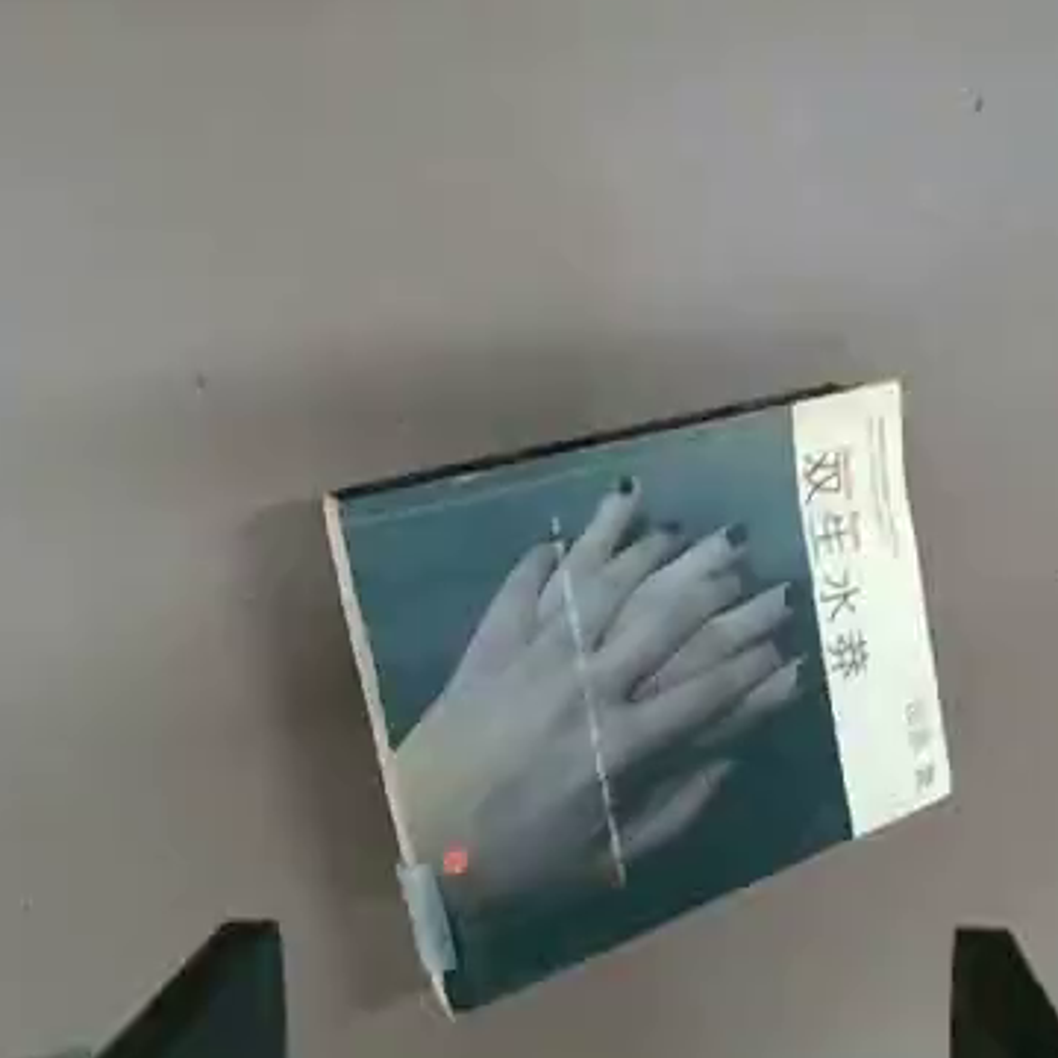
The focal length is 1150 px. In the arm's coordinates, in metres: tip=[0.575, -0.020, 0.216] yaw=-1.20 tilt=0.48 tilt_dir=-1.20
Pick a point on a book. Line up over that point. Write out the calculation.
Book: pixel (642, 645)
Going straight down, the gripper lands at: (333, 659)
Gap right in the picture ≈ 0.094 m
Gap up in the picture ≈ 0.000 m
Picture right, in the arm's axes = (cos(yaw), sin(yaw)) = (cos(-1.20), sin(-1.20)) = (0.362, -0.932)
Picture up, in the arm's axes = (-sin(yaw), cos(yaw)) = (0.932, 0.362)
Move = gap right × picture right + gap up × picture up = 0.094 × (0.362, -0.932) + 0.000 × (0.932, 0.362) = (0.034, -0.088) m
Goal = tip + move = (0.575, -0.020) + (0.034, -0.088) = (0.609, -0.108) m
Length of the move = √(0.034² + (-0.088)²) = 0.094 m
Lined up before moving (within 0.02 m)? 0.094 ≥ 0.02, so no
